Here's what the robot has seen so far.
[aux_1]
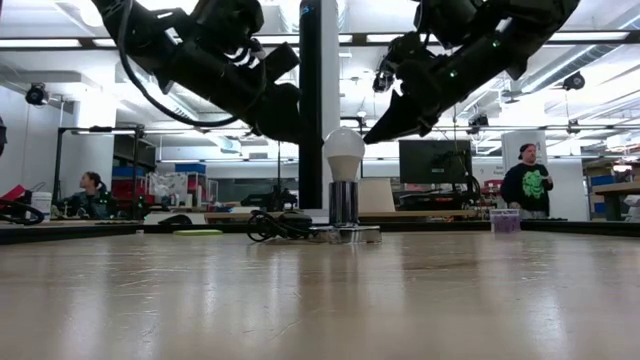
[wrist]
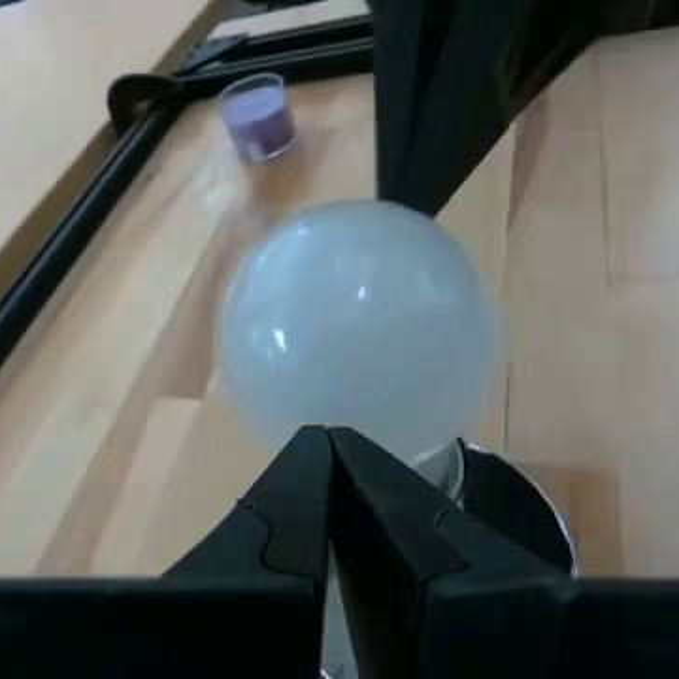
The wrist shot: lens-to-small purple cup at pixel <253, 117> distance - 43.2 centimetres
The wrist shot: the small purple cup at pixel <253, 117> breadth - 4.6 centimetres
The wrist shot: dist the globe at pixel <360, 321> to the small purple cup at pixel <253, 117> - 35.0 centimetres
